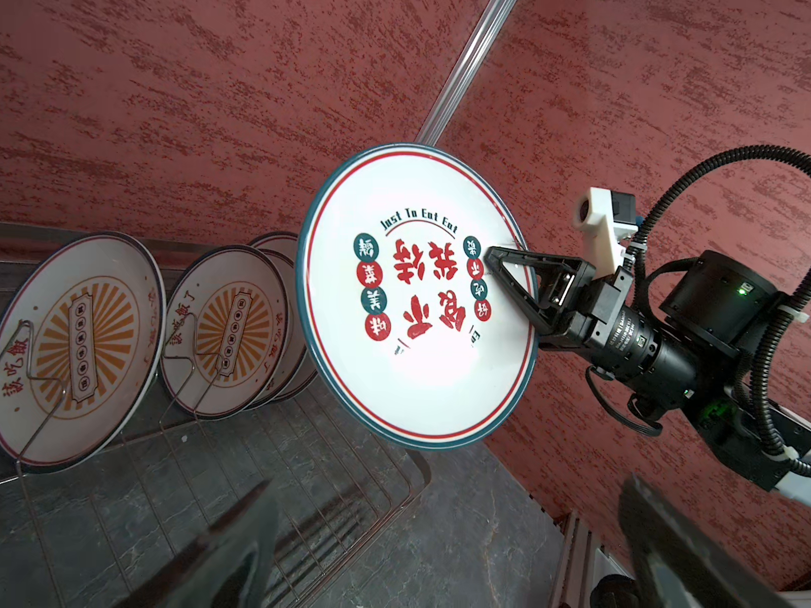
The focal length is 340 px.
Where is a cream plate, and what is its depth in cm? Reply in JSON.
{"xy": [417, 334], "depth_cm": 24.2}
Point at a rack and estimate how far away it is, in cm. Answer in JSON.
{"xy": [73, 535], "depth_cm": 26.5}
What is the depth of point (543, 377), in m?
0.716
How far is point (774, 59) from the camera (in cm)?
54.1
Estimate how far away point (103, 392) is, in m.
0.270
